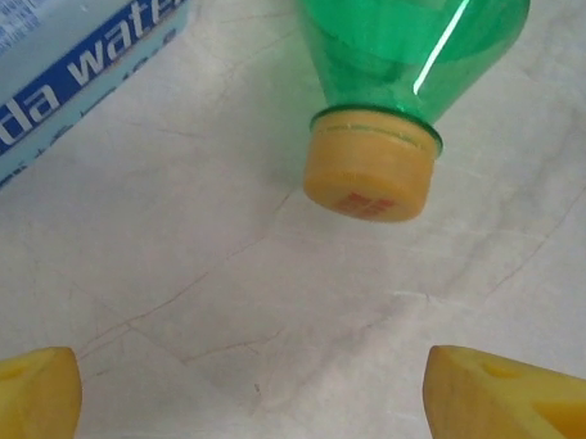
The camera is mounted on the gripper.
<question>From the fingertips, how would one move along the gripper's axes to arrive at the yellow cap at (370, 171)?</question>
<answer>right: 2.7 cm, up: 2.6 cm and forward: 3.3 cm</answer>
